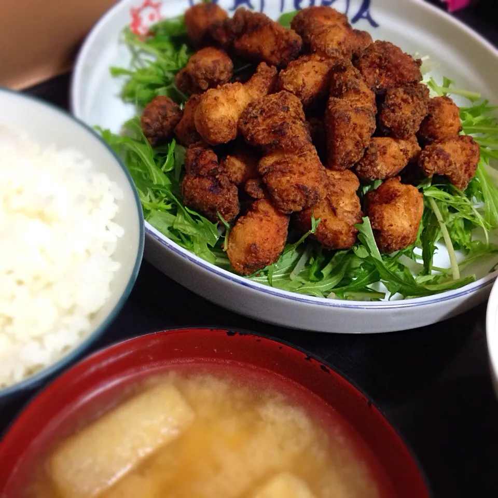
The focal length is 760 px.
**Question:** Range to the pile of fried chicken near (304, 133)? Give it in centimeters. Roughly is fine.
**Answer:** 36 cm, roughly.

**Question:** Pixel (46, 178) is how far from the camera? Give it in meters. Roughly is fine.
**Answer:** The depth is 0.33 m.

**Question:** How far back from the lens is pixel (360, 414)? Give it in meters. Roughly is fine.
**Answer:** The camera is 0.30 m from pixel (360, 414).

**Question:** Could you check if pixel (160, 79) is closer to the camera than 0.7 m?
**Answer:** Yes.

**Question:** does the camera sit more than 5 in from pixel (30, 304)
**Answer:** Yes.

